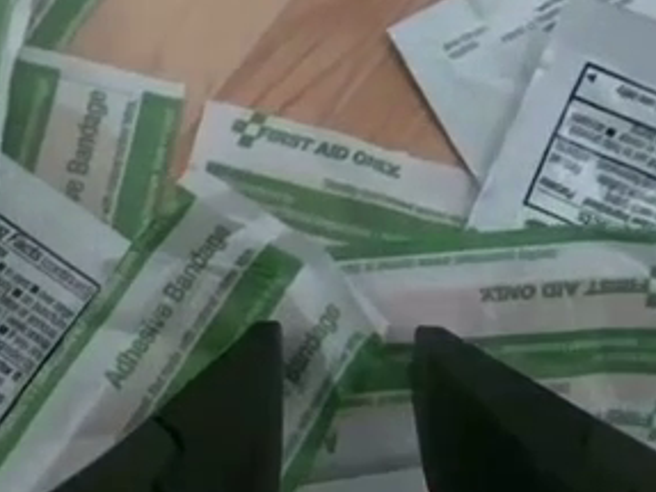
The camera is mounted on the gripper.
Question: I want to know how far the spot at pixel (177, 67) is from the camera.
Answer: 11.8 centimetres

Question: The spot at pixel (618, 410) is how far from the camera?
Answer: 11.6 centimetres

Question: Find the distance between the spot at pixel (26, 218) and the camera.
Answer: 11.0 centimetres

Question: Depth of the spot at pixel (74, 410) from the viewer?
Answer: 10.6 centimetres

